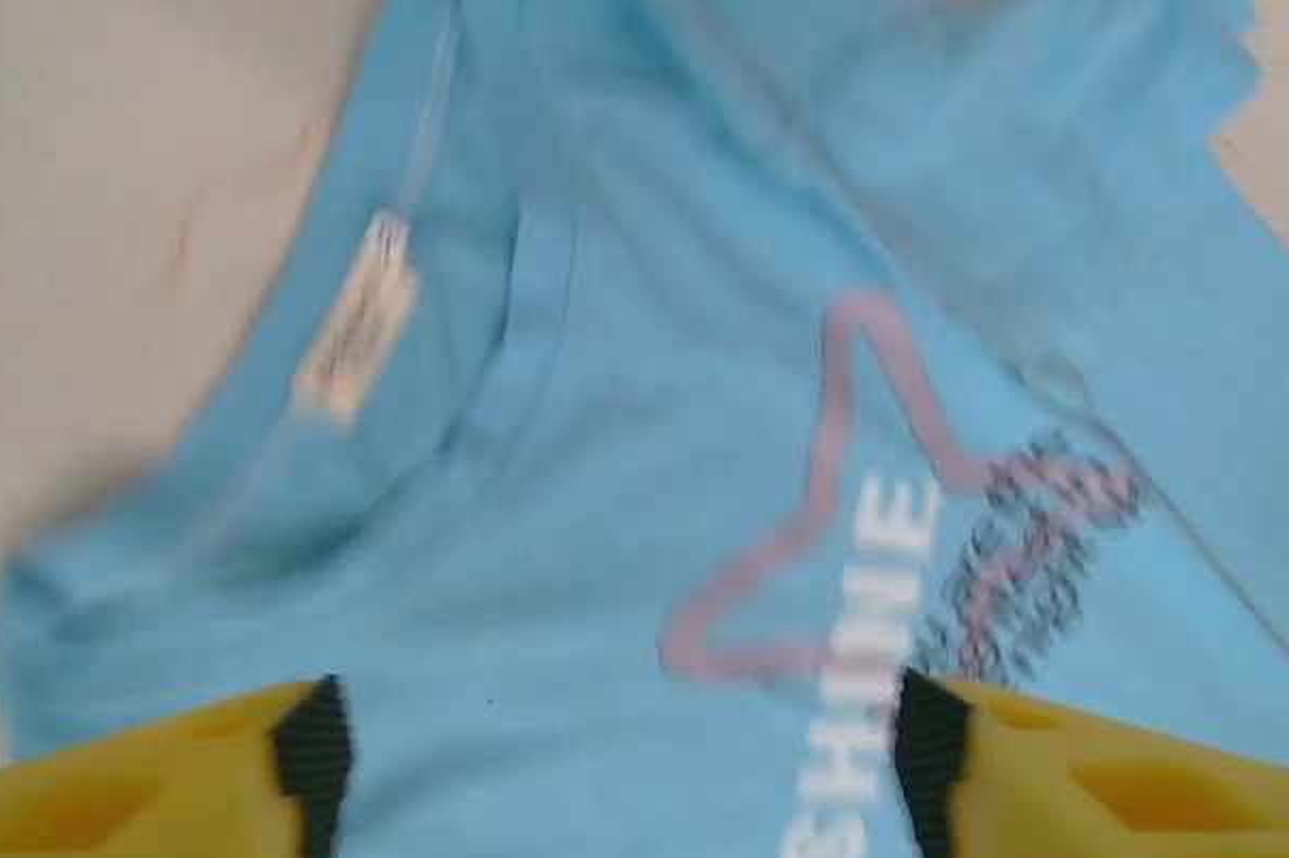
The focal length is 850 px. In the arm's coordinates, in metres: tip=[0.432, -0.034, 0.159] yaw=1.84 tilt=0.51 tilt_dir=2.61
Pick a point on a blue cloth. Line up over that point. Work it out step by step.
Blue cloth: at (844, 339)
Spot straight below the gripper: (421, 491)
Error right in the image: about 0.133 m
Error up in the image: about 0.037 m
Image right, in the arm's axes = (cos(yaw), sin(yaw)) = (cos(1.84), sin(1.84)) = (-0.266, 0.964)
Image up, in the arm's axes = (-sin(yaw), cos(yaw)) = (-0.964, -0.266)
Move = error right * image right + error up * image up = 0.133 * (-0.266, 0.964) + 0.037 * (-0.964, -0.266) = (-0.071, 0.118) m
Target = tip + move = (0.432, -0.034) + (-0.071, 0.118) = (0.361, 0.084) m
Length of the move = sqrt((-0.071)^2 + 0.118^2) = 0.138 m
Lined up before the move (within 0.02 m)? 0.138 >= 0.02, so no
